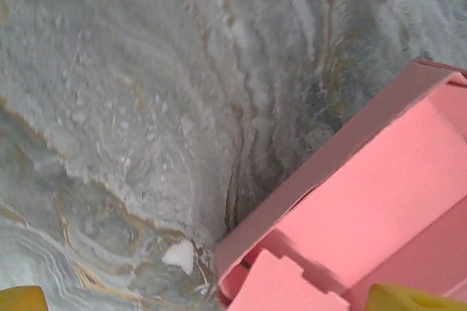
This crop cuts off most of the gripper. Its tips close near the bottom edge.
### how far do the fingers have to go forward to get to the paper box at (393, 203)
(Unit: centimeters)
Approx. 11.6 centimeters.

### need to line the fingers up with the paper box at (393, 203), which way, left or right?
Hmm, right.

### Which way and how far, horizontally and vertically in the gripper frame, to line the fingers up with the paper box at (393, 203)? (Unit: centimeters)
Go 11.0 centimeters to the right and 3.8 centimeters down.

